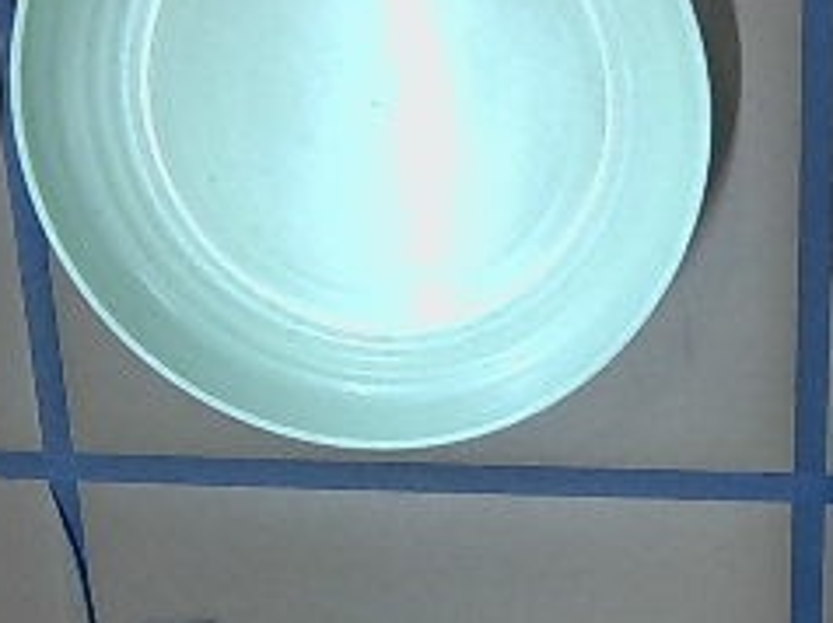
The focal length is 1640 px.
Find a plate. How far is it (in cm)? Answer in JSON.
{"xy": [362, 64], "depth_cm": 46.8}
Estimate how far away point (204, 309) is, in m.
0.489
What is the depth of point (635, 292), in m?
0.463
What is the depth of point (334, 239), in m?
0.484
